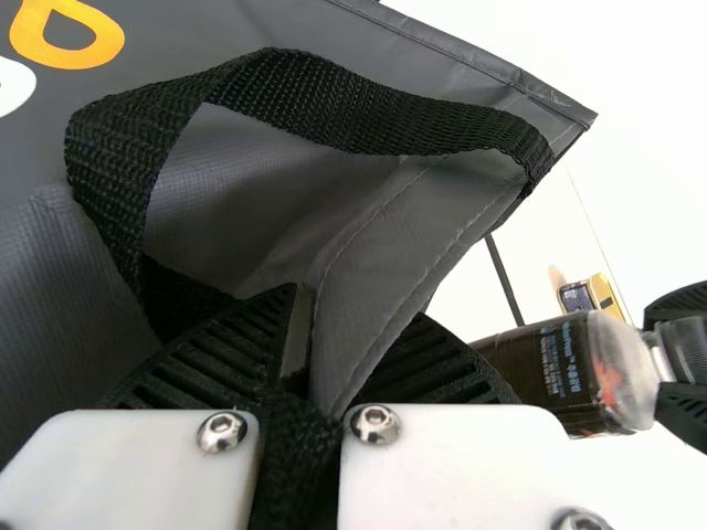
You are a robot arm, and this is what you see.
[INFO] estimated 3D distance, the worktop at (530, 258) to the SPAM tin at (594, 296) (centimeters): 13.7
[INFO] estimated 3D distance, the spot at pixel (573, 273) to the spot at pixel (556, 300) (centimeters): 8.4
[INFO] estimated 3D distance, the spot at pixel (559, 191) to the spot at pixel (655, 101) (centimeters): 18.5
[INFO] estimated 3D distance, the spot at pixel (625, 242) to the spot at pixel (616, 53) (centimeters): 29.3
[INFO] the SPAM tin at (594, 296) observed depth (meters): 0.624
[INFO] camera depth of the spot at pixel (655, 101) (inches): 25.4
